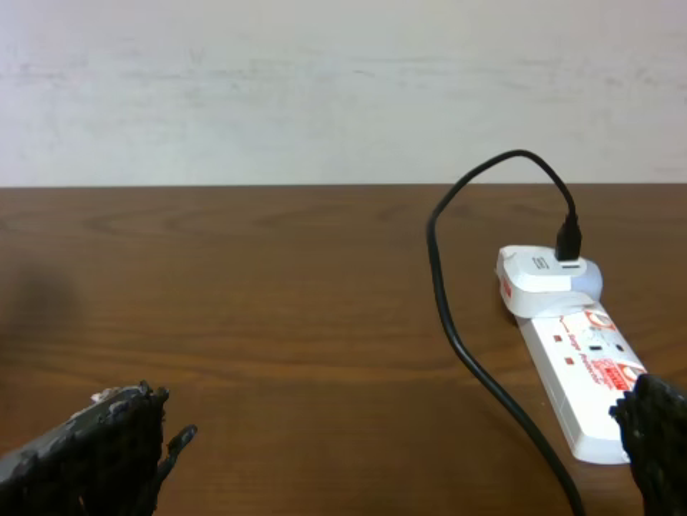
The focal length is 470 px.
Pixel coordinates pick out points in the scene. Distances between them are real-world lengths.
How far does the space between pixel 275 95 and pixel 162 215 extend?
7.71 inches

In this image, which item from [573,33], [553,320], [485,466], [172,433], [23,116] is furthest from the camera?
[23,116]

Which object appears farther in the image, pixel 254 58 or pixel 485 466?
pixel 254 58

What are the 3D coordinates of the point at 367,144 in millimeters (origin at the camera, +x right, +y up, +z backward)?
(31, 146, -594)

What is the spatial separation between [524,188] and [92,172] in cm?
56.7

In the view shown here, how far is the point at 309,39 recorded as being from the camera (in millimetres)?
533

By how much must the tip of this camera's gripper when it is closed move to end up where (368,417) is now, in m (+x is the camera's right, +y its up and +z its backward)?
(0.009, -0.068, -0.203)

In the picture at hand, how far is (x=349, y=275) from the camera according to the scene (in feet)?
1.434

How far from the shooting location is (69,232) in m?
0.537

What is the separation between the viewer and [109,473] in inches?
3.23

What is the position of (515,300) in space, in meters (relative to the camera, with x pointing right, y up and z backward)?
(0.128, -0.031, -0.334)

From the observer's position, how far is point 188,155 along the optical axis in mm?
614

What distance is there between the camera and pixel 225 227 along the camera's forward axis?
0.535 meters

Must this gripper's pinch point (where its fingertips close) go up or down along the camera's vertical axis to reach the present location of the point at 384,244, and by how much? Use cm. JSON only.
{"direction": "up", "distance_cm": 4.9}

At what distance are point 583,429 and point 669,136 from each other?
48.9 centimetres

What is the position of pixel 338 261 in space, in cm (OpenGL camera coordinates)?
(-0.4, -0.3, -46.1)

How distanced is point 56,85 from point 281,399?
1.636ft

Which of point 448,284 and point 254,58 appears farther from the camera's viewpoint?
point 254,58

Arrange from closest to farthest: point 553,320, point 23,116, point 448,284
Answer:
point 553,320 < point 448,284 < point 23,116

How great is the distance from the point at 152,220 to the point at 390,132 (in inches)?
11.93

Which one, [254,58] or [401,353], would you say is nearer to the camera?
[401,353]

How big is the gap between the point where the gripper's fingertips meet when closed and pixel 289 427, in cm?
21.8

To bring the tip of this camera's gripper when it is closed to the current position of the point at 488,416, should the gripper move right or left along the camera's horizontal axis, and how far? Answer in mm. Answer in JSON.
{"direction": "right", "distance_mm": 86}

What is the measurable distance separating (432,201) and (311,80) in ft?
0.673

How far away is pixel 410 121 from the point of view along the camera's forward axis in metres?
0.576

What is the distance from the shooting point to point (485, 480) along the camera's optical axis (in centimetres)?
25.4

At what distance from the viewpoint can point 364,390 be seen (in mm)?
317
